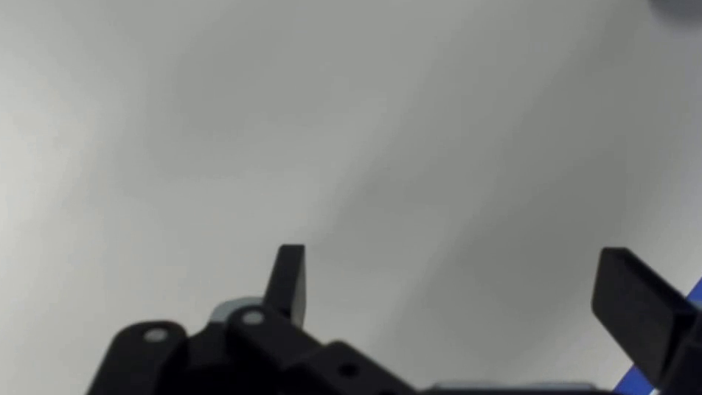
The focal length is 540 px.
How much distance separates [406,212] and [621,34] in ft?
0.486

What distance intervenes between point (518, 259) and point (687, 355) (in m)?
0.200

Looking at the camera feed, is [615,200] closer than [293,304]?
No

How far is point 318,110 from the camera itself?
25.5cm

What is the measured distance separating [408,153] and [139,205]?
12.9cm

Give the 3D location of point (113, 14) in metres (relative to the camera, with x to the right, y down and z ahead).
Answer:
(-0.100, -0.077, 0.228)

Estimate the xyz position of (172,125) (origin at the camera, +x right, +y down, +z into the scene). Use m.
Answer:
(-0.080, -0.032, 0.241)

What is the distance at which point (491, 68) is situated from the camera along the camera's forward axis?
0.273m

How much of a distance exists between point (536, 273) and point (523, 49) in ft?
0.392

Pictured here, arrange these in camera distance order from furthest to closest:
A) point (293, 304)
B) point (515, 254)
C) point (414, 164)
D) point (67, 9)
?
point (515, 254)
point (414, 164)
point (67, 9)
point (293, 304)

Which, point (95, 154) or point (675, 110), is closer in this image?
point (95, 154)

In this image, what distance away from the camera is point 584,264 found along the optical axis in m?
0.303

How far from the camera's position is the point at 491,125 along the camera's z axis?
0.277 metres

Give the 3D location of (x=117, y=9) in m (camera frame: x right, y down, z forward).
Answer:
(-0.098, -0.080, 0.229)

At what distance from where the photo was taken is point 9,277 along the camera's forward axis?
0.768ft

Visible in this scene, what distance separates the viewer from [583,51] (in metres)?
0.283

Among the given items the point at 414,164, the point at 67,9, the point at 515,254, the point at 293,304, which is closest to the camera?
the point at 293,304

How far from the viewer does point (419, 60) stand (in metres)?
0.263

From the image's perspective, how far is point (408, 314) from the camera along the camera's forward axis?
0.282 metres

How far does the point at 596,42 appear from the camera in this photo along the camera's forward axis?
28.4 cm

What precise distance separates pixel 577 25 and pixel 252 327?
0.246 m

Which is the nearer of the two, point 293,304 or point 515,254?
point 293,304
